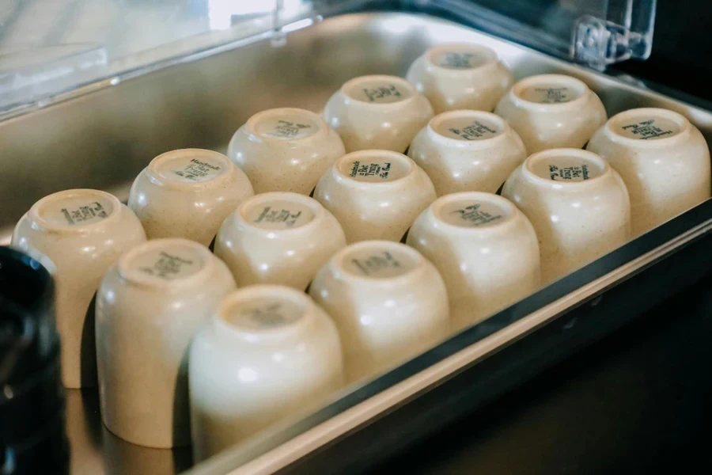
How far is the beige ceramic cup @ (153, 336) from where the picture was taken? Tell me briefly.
About 660mm from the camera.

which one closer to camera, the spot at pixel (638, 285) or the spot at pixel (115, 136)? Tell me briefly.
The spot at pixel (638, 285).

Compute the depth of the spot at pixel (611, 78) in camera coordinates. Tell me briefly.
Maybe 926mm.

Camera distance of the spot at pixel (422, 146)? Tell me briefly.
823mm.

